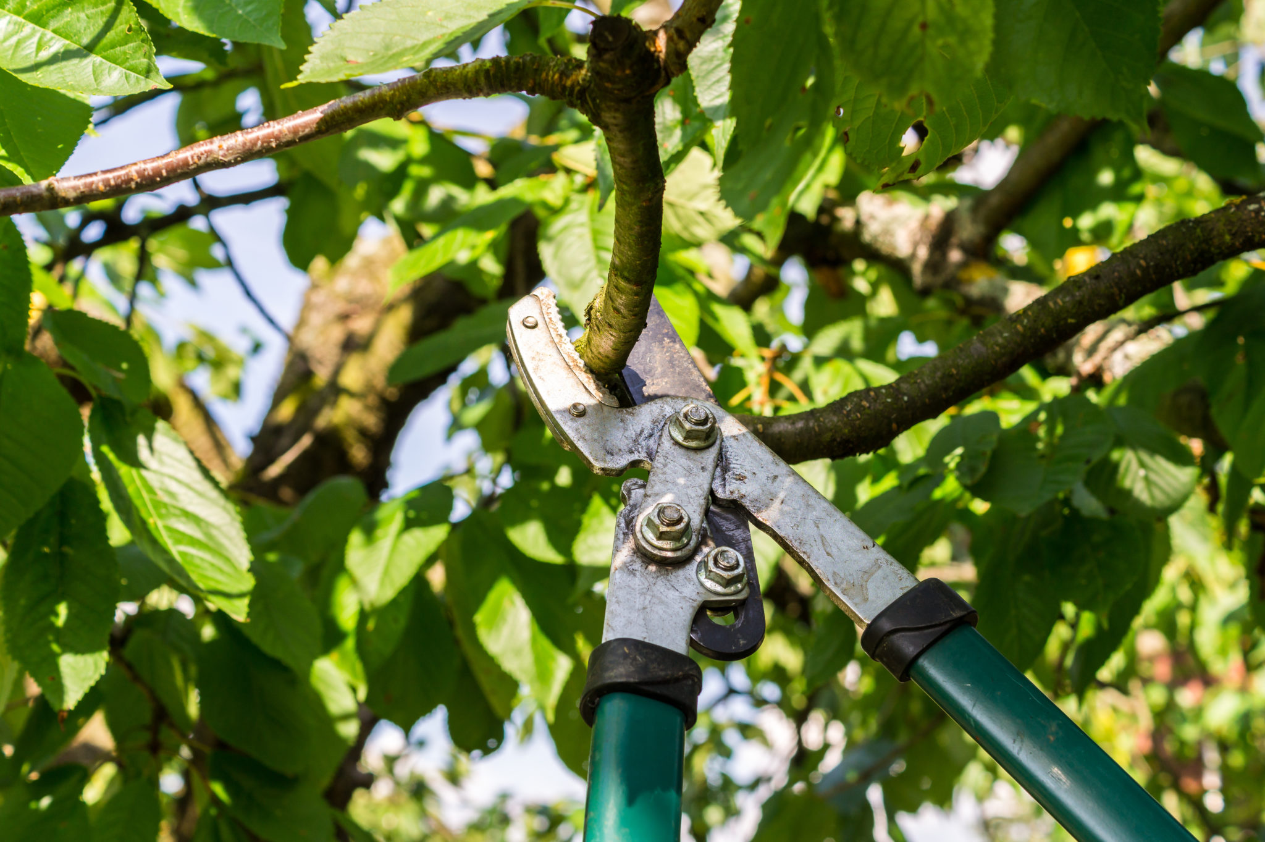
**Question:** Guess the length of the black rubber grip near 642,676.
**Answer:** About 1.7 in

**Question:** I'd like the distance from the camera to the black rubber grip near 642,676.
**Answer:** About 19.1 in

